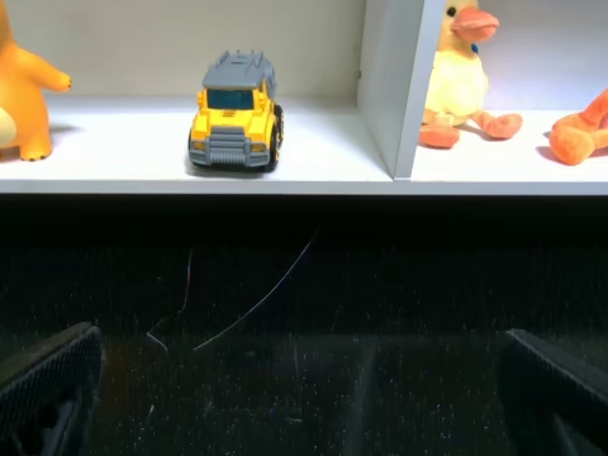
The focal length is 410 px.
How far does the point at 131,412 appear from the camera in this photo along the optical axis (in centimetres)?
24.0

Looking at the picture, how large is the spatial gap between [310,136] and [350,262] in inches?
4.65

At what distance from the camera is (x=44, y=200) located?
440 millimetres

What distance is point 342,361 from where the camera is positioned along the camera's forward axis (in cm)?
28.1

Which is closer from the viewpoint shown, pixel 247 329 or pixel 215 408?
pixel 215 408

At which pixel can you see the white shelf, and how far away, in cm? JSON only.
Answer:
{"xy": [132, 157], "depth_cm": 31.1}

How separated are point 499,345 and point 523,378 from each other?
237 mm

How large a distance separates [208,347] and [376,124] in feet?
0.737

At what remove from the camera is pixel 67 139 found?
339 mm

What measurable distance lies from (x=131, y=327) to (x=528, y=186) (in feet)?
1.009

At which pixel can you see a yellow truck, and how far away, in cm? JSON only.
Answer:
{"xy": [238, 112], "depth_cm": 27.5}

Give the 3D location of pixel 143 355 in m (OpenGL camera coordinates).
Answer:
(-0.110, -0.088, -0.275)

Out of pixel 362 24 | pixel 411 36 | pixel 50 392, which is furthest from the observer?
pixel 362 24

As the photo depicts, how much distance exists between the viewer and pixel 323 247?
0.391m

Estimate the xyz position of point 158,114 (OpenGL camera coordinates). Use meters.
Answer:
(-0.143, 0.112, -0.394)

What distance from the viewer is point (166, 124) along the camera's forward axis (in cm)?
37.5

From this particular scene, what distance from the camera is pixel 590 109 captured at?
0.342 m

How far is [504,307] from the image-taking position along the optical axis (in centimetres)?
33.6

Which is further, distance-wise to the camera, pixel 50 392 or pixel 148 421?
pixel 148 421

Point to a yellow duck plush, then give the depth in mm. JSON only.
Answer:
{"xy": [460, 76], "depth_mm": 347}
